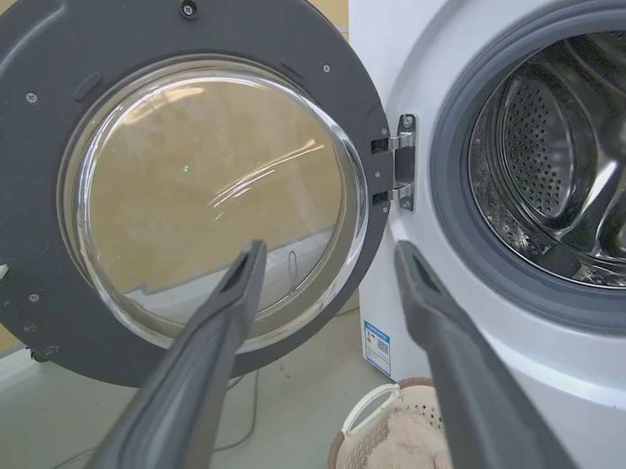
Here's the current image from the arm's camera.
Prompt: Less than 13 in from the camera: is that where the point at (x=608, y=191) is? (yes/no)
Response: No

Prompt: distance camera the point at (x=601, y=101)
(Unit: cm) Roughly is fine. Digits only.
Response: 54

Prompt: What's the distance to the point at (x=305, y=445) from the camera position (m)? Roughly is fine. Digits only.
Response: 0.60

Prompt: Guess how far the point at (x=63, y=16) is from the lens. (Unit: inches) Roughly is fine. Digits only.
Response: 10

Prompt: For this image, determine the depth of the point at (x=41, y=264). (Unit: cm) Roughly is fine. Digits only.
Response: 29

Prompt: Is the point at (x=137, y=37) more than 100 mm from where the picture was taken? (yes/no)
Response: Yes

